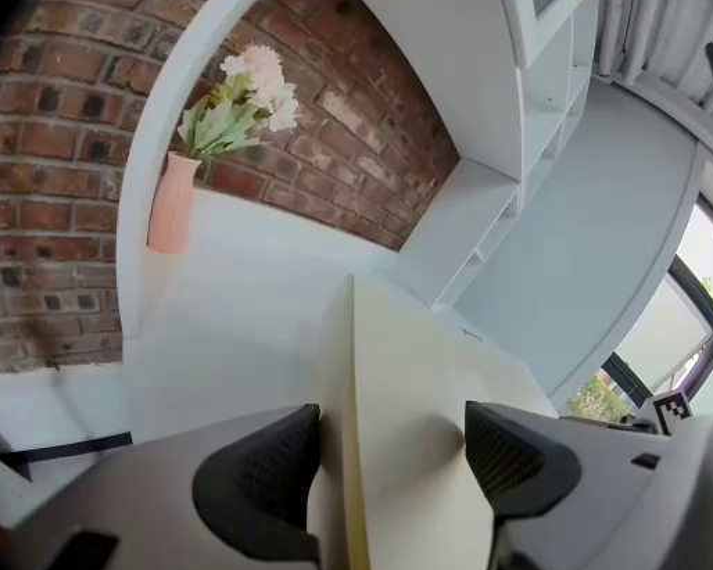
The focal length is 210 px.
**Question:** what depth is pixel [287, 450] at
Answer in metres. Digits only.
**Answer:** 0.077

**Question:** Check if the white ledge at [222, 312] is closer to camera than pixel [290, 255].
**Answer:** Yes

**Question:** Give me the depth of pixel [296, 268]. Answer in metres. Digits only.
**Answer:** 0.443

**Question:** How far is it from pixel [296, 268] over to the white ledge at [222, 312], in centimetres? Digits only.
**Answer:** 19.8

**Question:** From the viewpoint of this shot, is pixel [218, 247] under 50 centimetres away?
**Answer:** Yes

